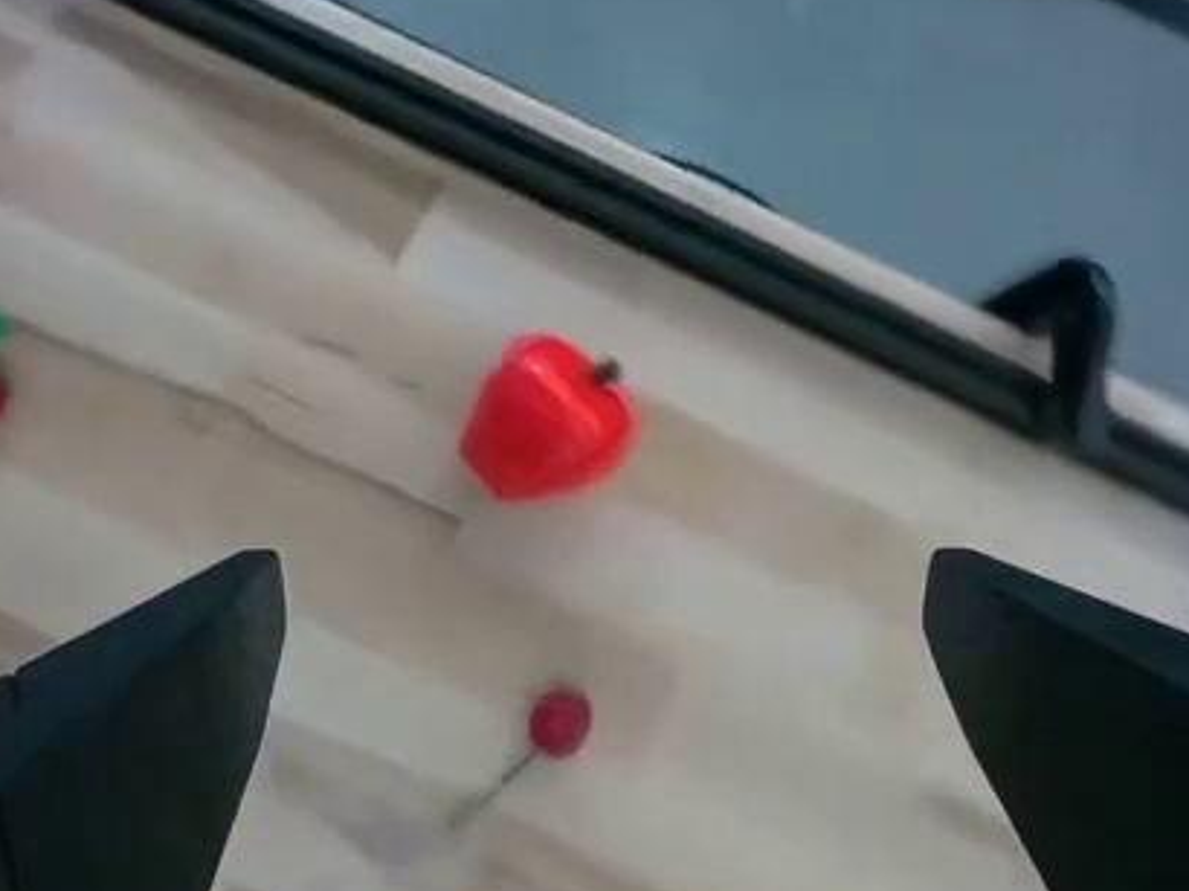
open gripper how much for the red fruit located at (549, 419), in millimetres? Roughly 55 mm
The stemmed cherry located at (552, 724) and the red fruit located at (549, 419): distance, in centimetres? Roughly 10.6 cm
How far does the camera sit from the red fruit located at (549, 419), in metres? Roughly 0.317 m
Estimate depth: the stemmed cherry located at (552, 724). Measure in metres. Roughly 0.327 m
